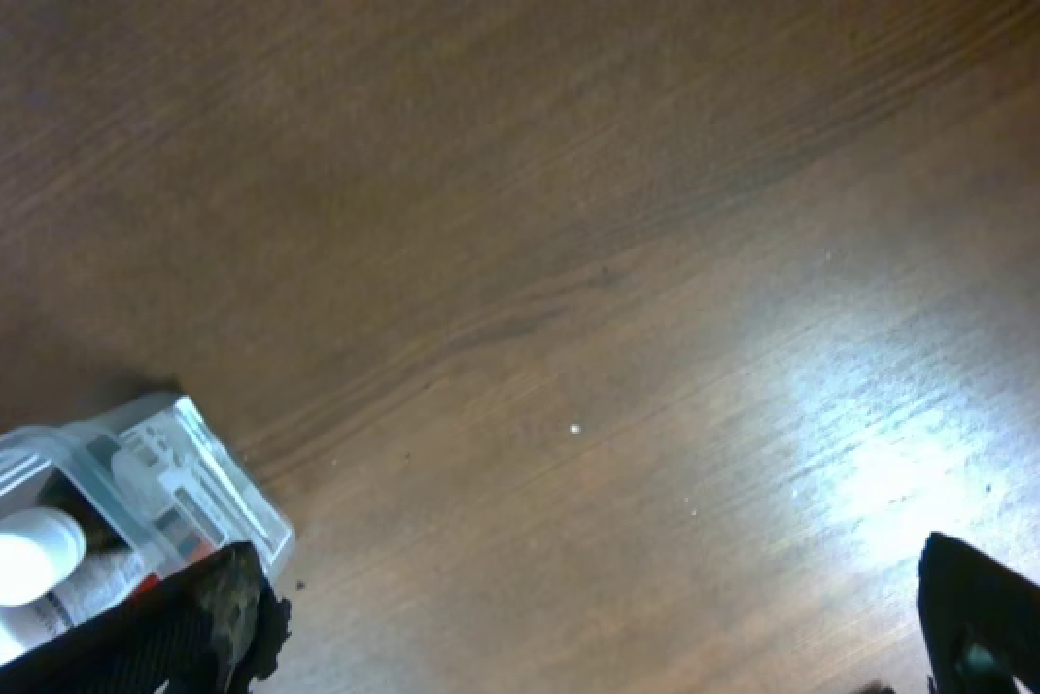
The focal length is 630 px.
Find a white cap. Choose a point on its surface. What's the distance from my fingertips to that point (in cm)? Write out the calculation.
Where the fingertips would meet: pixel (566, 579), depth ≈ 9.5 cm
White cap: pixel (22, 555), depth ≈ 22.3 cm
Forward = object depth - fingertip depth = 22.3 - 9.5 = 12.8 cm
Right of the fingertips ≈ -19.5 cm
Down from the fingertips ≈ 3.9 cm
Straight-line distance = √(forward² + right² + down²) = √(12.8² + (-19.5)² + 3.9²) = 23.6 cm
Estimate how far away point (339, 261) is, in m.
0.319
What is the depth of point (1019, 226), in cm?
33.4
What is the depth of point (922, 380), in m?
0.351
